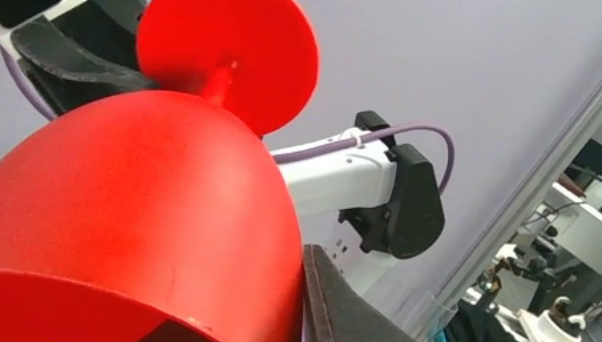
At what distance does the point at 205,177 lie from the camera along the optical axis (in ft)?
0.382

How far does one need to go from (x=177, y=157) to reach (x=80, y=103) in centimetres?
19.9

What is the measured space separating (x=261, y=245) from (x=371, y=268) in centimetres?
47.8

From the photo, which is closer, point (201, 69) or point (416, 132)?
point (201, 69)

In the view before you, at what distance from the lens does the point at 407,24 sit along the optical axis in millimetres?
829

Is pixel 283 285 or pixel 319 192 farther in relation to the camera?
pixel 319 192

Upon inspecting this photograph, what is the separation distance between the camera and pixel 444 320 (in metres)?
0.947

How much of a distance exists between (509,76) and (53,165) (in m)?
0.828

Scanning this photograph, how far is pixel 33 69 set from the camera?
0.297 meters

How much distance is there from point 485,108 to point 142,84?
718mm

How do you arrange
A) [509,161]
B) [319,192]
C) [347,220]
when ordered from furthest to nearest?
1. [509,161]
2. [347,220]
3. [319,192]

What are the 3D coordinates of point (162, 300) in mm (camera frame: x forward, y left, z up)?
(85, 21, -19)

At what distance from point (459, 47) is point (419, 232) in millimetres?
392

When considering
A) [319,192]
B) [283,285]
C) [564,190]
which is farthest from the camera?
[564,190]

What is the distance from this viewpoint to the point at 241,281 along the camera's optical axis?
0.100 meters

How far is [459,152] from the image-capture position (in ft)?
2.901

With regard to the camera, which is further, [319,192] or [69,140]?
[319,192]

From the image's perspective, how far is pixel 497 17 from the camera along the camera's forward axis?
82.0cm

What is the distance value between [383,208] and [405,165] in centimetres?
5.6

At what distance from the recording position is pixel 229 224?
0.358ft

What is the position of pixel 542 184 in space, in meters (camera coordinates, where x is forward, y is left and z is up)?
(0.880, -0.371, -0.021)

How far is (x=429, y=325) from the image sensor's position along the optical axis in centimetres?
94.6

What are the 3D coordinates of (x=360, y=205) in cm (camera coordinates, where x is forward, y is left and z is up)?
(51.0, -5.3, -3.1)
